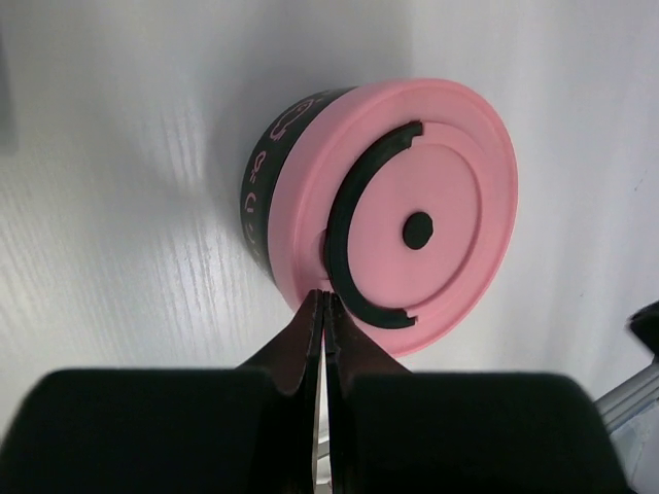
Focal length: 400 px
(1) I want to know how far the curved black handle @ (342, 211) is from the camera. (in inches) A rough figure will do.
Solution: About 6 in
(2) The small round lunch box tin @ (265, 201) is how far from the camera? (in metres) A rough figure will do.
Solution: About 0.17 m
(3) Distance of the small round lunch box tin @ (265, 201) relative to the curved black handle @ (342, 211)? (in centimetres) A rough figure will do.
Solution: About 4 cm
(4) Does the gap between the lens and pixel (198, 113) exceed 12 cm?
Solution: Yes
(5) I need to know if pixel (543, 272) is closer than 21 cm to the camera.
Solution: No
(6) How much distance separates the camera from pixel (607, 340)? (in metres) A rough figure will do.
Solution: About 0.49 m
